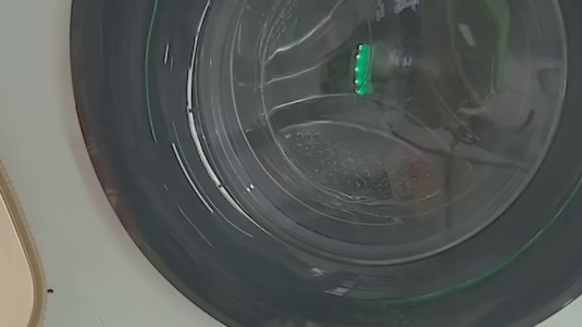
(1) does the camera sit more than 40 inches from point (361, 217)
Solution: No.
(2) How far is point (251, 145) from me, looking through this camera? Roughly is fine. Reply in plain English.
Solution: Measured from the camera, point (251, 145) is 48 centimetres away.
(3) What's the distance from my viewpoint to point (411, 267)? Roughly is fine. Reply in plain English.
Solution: The depth of point (411, 267) is 45 centimetres.
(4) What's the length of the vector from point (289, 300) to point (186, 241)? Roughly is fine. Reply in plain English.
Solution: The distance of point (289, 300) from point (186, 241) is about 10 centimetres.
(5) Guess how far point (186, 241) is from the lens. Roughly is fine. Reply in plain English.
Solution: From where the picture was taken, point (186, 241) is about 45 centimetres away.
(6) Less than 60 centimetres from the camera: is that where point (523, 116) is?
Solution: Yes.
